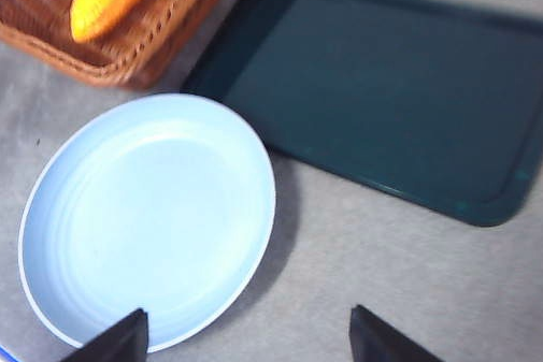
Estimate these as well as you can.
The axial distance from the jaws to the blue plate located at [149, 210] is 25.1 cm.
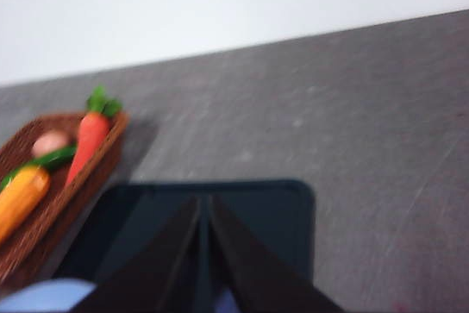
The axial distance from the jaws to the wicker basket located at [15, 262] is 20.8 cm.
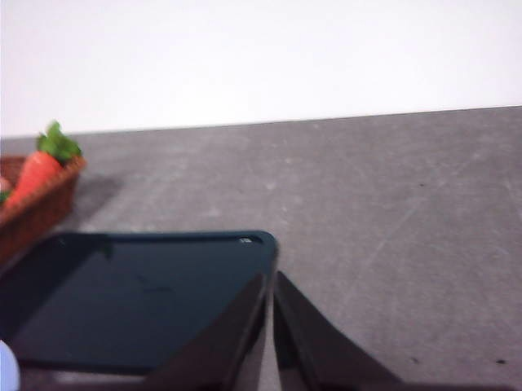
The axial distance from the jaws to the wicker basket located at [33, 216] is 27.0 cm.
